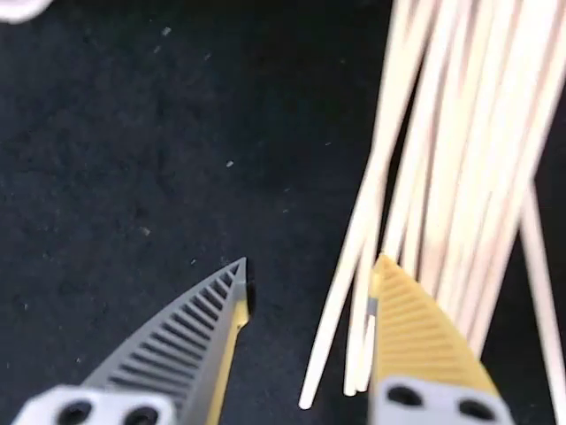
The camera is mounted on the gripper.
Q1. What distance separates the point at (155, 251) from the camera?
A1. approx. 0.162 m

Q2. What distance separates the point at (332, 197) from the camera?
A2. approx. 0.151 m

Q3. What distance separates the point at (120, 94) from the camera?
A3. approx. 0.147 m

